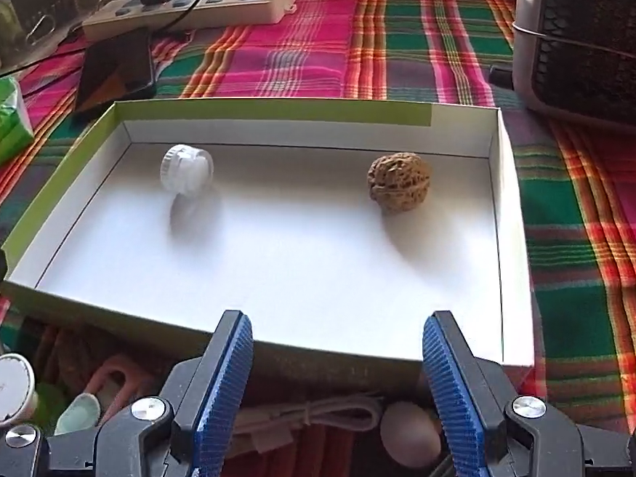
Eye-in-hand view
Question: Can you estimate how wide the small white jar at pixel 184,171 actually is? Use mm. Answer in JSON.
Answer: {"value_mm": 29}

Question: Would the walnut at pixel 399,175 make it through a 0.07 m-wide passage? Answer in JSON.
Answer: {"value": true}

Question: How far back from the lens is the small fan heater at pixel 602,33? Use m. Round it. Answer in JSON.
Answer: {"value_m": 0.21}

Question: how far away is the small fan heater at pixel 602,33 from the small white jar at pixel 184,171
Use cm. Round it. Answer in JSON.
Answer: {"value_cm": 25}

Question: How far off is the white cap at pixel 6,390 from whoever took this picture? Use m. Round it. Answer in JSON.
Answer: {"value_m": 0.13}

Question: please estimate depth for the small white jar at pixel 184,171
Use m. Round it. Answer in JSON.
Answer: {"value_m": 0.23}

